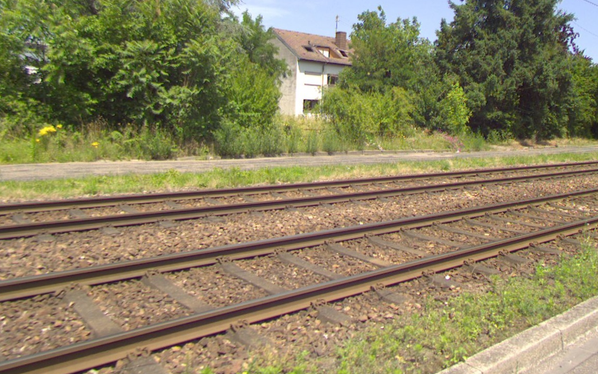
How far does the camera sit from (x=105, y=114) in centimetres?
1680

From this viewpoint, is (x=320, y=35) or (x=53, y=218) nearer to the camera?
(x=53, y=218)

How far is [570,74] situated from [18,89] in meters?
31.1

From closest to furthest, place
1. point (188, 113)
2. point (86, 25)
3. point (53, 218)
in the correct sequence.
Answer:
point (53, 218), point (86, 25), point (188, 113)

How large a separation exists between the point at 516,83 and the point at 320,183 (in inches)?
975

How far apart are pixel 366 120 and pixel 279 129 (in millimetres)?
4976

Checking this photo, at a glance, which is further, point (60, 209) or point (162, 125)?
point (162, 125)

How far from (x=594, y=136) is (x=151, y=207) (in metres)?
48.7

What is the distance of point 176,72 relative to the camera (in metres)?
17.9

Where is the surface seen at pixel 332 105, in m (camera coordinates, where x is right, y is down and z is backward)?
(1.52, -3.49, -22.70)

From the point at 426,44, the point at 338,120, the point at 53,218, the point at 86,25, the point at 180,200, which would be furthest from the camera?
the point at 426,44

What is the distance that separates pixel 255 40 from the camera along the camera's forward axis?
4258 cm

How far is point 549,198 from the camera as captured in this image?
32.5 ft

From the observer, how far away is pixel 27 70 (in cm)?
1777

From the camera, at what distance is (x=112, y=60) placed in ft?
54.5

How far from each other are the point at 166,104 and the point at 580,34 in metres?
45.8

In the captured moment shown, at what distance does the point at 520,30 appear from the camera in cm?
3145

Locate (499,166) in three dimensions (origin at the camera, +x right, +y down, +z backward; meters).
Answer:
(6.52, -0.65, -16.50)

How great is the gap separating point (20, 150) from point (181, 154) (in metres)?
4.62

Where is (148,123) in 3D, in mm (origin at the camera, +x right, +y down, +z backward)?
(-4883, -2004, -16733)

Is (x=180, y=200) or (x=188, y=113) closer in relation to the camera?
(x=180, y=200)

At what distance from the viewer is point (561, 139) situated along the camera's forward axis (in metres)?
36.8

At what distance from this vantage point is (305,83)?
51.9 m
